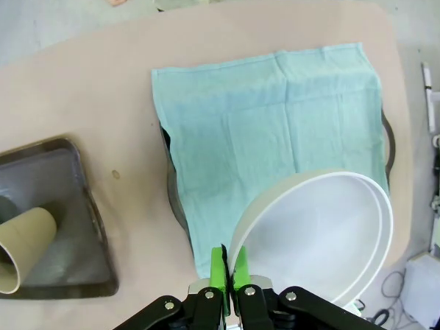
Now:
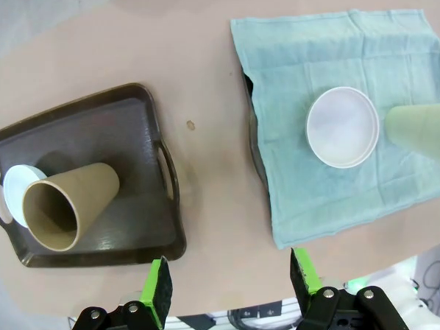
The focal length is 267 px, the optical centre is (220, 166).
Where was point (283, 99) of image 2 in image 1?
[202, 149]
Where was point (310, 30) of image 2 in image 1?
[230, 78]
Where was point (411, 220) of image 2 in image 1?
hidden
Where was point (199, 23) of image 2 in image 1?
[122, 74]
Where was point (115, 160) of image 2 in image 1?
[50, 206]
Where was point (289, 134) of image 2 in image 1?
[208, 182]
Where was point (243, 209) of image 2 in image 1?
[170, 251]
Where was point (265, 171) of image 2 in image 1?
[185, 219]
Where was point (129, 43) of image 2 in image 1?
[59, 93]
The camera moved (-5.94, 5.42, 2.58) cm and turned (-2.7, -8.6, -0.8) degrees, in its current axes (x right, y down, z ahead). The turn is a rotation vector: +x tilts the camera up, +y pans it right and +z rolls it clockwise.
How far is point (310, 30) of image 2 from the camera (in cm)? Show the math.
In image 1: (230, 78)
Lens distortion: too large to triangulate
Depth by eye ≈ 35.1 cm
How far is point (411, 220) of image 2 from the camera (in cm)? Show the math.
In image 1: hidden, so can't triangulate
Depth by eye ≈ 43.4 cm
